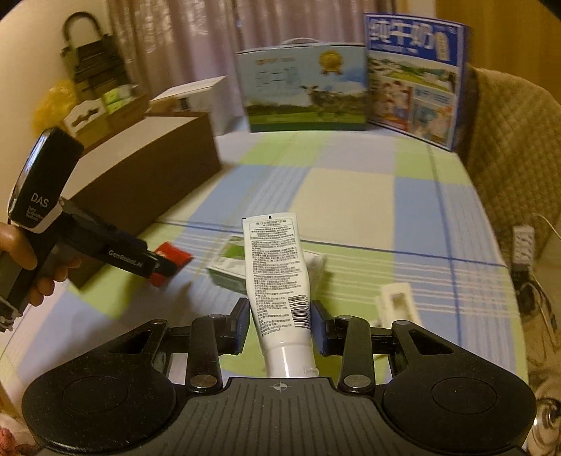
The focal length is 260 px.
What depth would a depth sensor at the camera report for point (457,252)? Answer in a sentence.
In this image, the depth of point (457,252) is roughly 26.5 cm.

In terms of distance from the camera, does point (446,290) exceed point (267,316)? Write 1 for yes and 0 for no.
1

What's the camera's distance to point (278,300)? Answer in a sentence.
From the viewpoint of this photo, point (278,300) is 13.8 cm away.

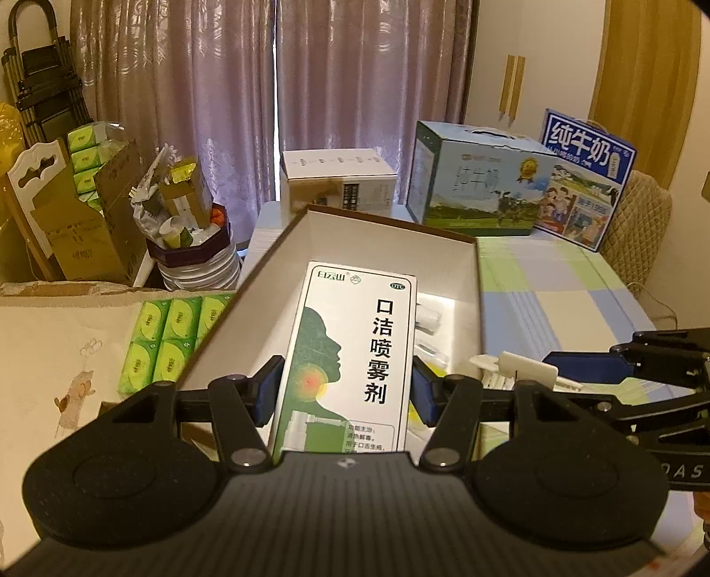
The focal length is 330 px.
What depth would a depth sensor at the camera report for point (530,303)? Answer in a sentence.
In this image, the depth of point (530,303) is roughly 48.3 cm.

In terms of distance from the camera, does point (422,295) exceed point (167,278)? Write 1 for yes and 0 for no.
0

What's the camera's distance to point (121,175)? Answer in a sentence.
From the viewpoint of this photo, point (121,175) is 83.5 cm away.

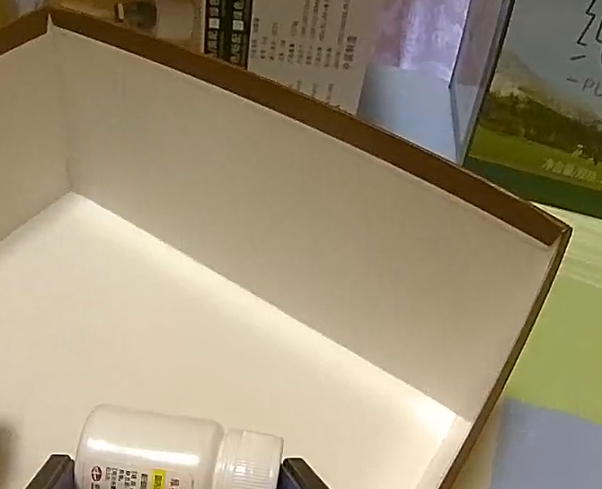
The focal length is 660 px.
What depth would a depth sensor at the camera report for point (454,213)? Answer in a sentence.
In this image, the depth of point (454,213) is roughly 23.0 cm.

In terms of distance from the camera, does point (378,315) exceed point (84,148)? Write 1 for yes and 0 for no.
0

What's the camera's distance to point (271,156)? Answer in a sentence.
From the viewpoint of this photo, point (271,156) is 26.1 cm away.

